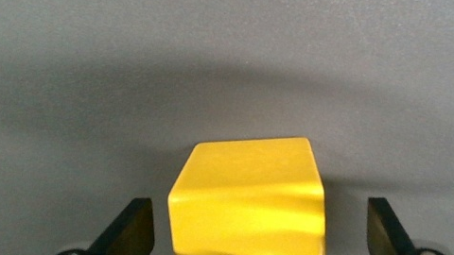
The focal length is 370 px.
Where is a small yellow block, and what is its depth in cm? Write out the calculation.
Location: (248, 197)
Endpoints: (171, 224), (325, 222)
Apparent size = √((325 − 171)² + (224 − 222)²) = 154 px
Real size ≈ 4.7 cm
Distance = focal length × real size / apparent size = 370 × 4.7 / 154 = 11.3 cm
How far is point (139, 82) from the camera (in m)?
0.157
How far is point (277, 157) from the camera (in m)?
0.140
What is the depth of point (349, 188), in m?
0.169
